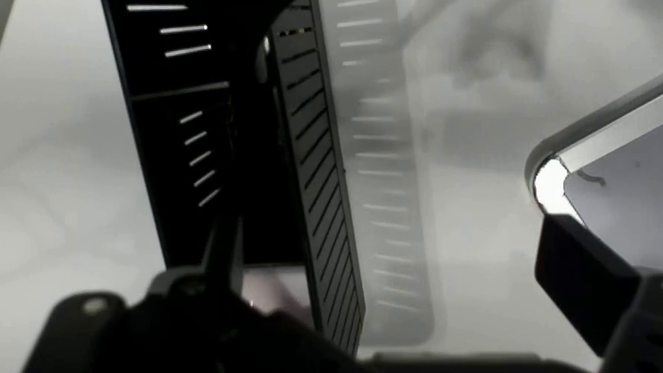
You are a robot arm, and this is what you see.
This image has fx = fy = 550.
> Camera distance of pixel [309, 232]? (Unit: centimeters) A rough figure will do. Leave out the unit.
22
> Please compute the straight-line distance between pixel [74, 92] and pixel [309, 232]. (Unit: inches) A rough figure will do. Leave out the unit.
8
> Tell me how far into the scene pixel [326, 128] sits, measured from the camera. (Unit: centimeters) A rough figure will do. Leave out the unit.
28
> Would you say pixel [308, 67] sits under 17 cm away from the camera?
Nope
